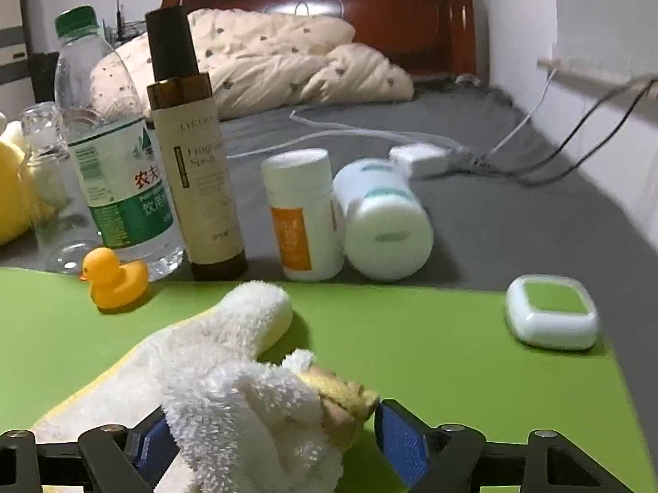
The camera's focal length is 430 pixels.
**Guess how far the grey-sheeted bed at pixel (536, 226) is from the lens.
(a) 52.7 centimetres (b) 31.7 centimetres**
(b)

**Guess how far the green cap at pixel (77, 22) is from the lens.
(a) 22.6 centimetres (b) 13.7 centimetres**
(a)

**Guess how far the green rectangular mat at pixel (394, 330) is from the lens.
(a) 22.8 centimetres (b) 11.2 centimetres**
(a)

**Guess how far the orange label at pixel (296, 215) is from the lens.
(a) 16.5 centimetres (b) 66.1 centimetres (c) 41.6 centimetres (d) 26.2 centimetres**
(d)

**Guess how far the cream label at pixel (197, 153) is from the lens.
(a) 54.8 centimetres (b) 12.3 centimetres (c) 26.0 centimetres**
(c)

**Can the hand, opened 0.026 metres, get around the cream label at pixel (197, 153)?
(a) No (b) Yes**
(a)

